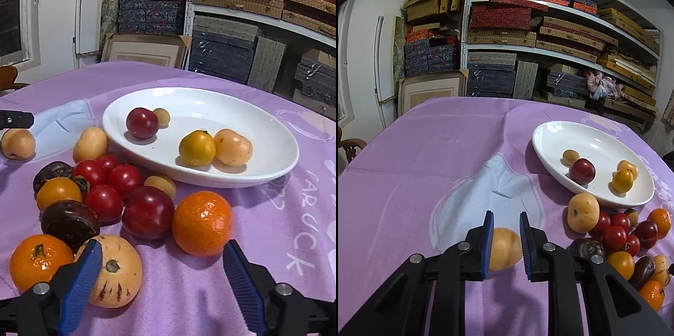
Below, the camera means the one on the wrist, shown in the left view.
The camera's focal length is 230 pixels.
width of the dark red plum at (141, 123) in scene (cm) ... 3.9
